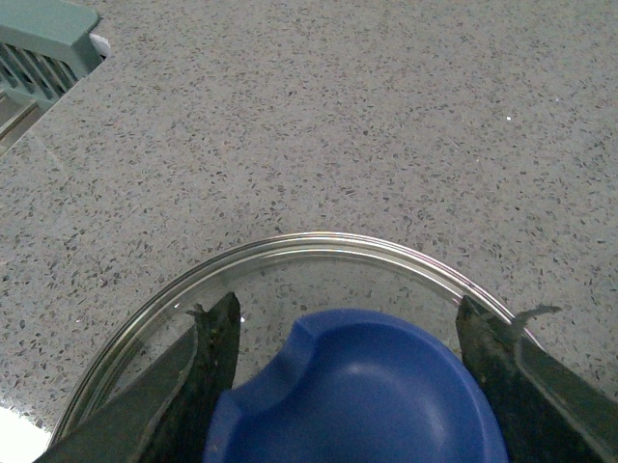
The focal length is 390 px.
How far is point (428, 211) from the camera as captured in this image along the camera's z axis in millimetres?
174

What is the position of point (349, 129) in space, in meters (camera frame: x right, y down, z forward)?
(0.021, -0.056, 0.200)

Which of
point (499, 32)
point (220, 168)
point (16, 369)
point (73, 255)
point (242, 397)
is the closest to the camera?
point (242, 397)

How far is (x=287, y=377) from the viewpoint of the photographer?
0.082m

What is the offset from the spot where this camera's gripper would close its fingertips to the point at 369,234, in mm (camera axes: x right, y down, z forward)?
(16, -20, 66)

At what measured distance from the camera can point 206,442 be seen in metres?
0.076

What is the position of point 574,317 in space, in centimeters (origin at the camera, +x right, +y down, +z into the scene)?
(10.3, 3.1, 14.8)

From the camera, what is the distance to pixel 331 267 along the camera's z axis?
0.157 metres

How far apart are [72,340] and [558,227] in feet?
0.677

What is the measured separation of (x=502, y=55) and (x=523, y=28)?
0.035 m

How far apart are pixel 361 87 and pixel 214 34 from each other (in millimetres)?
104

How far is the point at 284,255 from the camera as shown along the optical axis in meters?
0.156

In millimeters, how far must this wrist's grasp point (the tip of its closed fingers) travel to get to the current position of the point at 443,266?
71

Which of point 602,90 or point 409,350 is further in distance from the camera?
point 602,90

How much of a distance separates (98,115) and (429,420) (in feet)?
0.710

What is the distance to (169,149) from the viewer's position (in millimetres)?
194

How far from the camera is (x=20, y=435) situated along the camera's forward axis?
0.129m

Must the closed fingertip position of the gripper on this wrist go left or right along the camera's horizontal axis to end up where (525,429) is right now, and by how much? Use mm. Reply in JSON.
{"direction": "right", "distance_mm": 31}

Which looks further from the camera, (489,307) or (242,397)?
(489,307)

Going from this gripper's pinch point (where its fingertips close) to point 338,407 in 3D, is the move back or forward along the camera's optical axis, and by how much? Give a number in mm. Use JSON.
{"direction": "back", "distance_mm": 21}

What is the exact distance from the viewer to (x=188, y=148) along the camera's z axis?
19.4 cm

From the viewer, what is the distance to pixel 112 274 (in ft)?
0.522

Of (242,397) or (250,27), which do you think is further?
(250,27)

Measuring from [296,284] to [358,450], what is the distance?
0.082 m

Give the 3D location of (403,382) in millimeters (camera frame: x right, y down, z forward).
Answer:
(20, 31, 82)

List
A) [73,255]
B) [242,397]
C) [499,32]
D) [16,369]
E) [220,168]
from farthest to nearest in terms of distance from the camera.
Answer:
[499,32]
[220,168]
[73,255]
[16,369]
[242,397]

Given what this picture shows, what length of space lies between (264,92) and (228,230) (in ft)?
0.299
